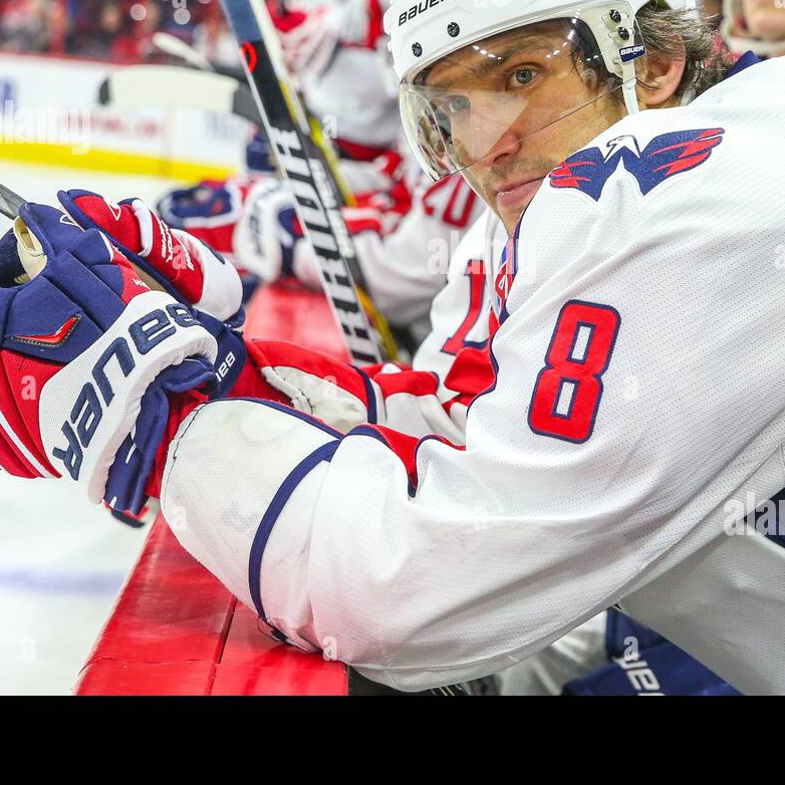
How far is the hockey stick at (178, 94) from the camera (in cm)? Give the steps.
Endpoints: (98, 87), (257, 107)
Real size ~ 32.3 cm
Size in the image = sqrt((257 - 98)**2 + (107 - 87)**2) = 160 px
Focal length ~ 1320 px
Distance from the camera = focal length * real size / size in the image = 1320 * 32.3 / 160 = 266.5 cm
